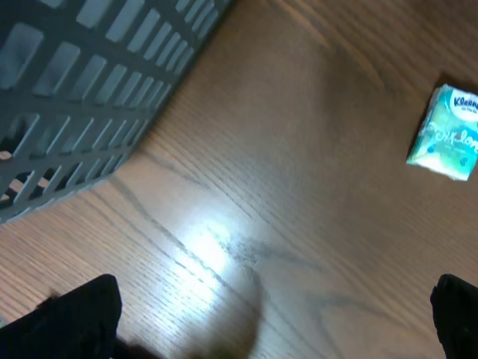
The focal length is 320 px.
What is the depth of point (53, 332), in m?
0.068
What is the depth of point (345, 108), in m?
0.316
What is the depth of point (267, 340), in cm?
34.6
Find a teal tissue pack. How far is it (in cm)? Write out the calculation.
Pixel: (462, 113)
Endpoints: (438, 172), (469, 93)
Size in pixels = sqrt((469 - 438)**2 + (172 - 93)**2) = 85 px
Real size ~ 7.3 cm
Depth = focal length * real size / size in pixels = 320 * 7.3 / 85 = 27.5 cm
